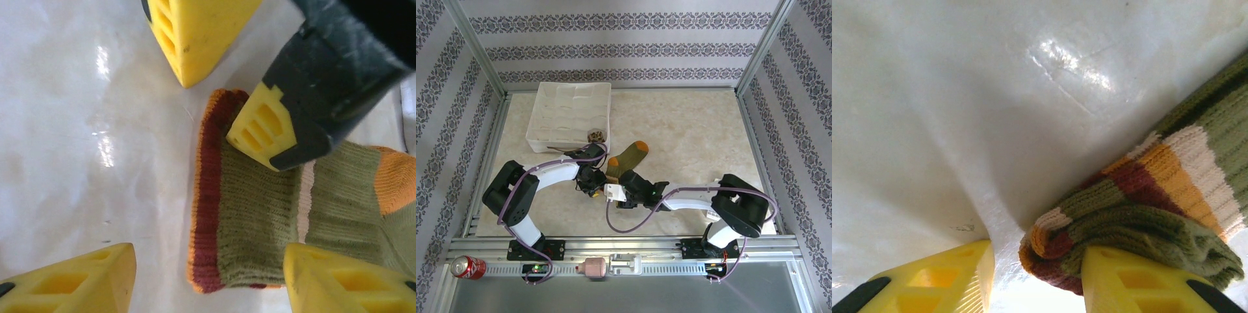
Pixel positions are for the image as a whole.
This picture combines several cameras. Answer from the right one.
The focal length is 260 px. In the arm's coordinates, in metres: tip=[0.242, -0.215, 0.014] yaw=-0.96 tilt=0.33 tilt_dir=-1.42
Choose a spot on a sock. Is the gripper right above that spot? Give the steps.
Sock: at (1144, 196)
Going straight down, the gripper lands at: (1037, 252)
Offset right in the picture ≈ 0.032 m
Offset up in the picture ≈ 0.028 m
Picture right, in the arm's axes = (cos(yaw), sin(yaw)) = (cos(-0.96), sin(-0.96)) = (0.574, -0.819)
Picture up, in the arm's axes = (-sin(yaw), cos(yaw)) = (0.819, 0.574)
Move = offset right × picture right + offset up × picture up = 0.032 × (0.574, -0.819) + 0.028 × (0.819, 0.574) = (0.041, -0.010) m
Goal = tip + move = (0.242, -0.215) + (0.041, -0.010) = (0.283, -0.225) m
Distance to move = √(0.041² + (-0.010)²) = 0.042 m
Lined up (within 0.02 m)? 0.042 ≥ 0.02, so no
